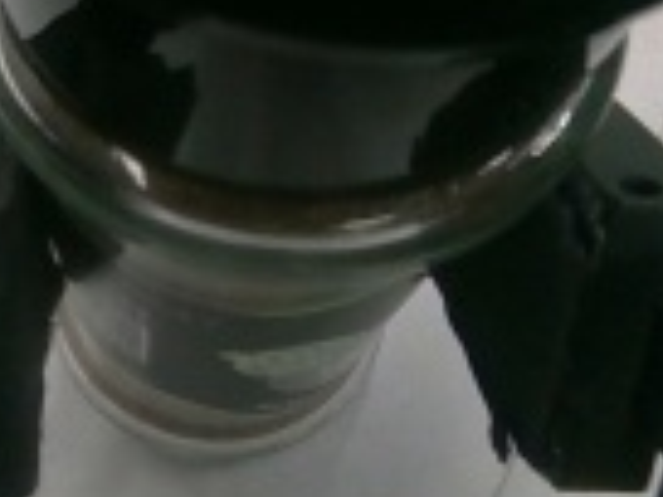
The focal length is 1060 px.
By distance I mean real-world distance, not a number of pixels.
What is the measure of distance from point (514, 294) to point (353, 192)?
0.96 inches

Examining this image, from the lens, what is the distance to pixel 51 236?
0.242 ft

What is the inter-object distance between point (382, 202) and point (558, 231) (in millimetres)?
18

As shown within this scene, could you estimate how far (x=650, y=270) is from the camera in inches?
2.65

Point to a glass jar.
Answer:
[290, 95]

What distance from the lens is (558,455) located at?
73 mm

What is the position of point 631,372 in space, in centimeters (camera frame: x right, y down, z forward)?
(1.8, 0.8, 7.0)

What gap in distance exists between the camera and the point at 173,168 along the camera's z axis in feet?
0.180

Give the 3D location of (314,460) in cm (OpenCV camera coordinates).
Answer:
(-0.3, 2.7, 13.5)

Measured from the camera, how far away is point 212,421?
10.6cm

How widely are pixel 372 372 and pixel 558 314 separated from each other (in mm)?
72

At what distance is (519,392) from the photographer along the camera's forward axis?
2.98 inches

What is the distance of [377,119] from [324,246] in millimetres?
10

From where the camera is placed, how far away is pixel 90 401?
0.131 m

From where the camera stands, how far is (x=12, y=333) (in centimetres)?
6.6
